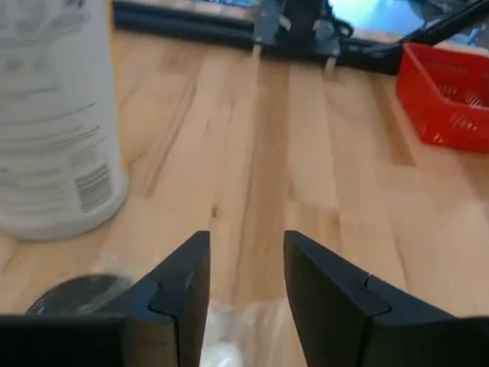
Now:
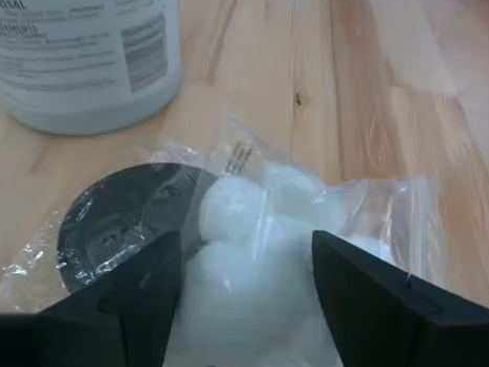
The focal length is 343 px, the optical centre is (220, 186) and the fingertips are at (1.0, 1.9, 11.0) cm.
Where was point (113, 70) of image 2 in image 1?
[68, 201]
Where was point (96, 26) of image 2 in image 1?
[56, 179]
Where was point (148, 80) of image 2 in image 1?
[96, 203]
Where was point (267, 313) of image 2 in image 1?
out of view
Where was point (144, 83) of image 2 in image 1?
[94, 206]
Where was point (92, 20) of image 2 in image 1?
[54, 175]
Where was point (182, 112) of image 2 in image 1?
[124, 223]
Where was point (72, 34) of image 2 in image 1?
[39, 183]
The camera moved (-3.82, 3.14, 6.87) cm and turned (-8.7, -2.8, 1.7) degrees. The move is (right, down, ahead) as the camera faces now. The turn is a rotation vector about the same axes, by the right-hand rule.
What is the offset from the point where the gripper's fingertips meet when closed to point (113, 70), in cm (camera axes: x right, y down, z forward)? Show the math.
Match in image 1: (68, 201)
Lens distortion: small
Corrected for the turn = (68, 201) rotated by (8.7, 2.8, -1.7) degrees = (87, 153)
Shift in y = 153 - 70 = 83 px
Pixels from centre = 153 - 186 = -33 px
Depth = (focal length · move down - pixels from centre · move ahead) / shift = (343 · 3.14 - (-33) · 6.87) / 83 = (1077.02 - (-226.71)) / 83 = 1303.73 / 83 = 15.7 cm
Right of the camera = (x - centre x) · depth / focal length = (113 - 220) · 15.7 / 343 = -4.9 cm
Down from the camera = (y - centre y) · depth / focal length = (70 - 186) · 15.7 / 343 = -5.3 cm
From the fingertips = (right, down, depth) - fingertips = (-4.9, -5.3, 15.7) - (1.0, 1.9, 11.0) = (-5.9, -7.2, 4.7) cm
Would the fingertips close on that exact spot? no
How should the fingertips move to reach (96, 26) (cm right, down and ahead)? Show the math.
Match in image 1: (56, 179)
Lens distortion: small
Corrected for the turn = (56, 179) rotated by (8.7, 2.8, -1.7) degrees = (73, 132)
Shift in y = 132 - 26 = 106 px
Pixels from centre = 132 - 186 = -54 px
Depth = (focal length · move down - pixels from centre · move ahead) / shift = (343 · 3.14 - (-54) · 6.87) / 106 = (1077.02 - (-370.98)) / 106 = 1448 / 106 = 13.7 cm
Right of the camera = (x - centre x) · depth / focal length = (96 - 220) · 13.7 / 343 = -5.0 cm
Down from the camera = (y - centre y) · depth / focal length = (26 - 186) · 13.7 / 343 = -6.4 cm
From the fingertips = (right, down, depth) - fingertips = (-5.0, -6.4, 13.7) - (1.0, 1.9, 11.0) = (-6.0, -8.3, 2.7) cm
Would the fingertips close on that exact spot? no
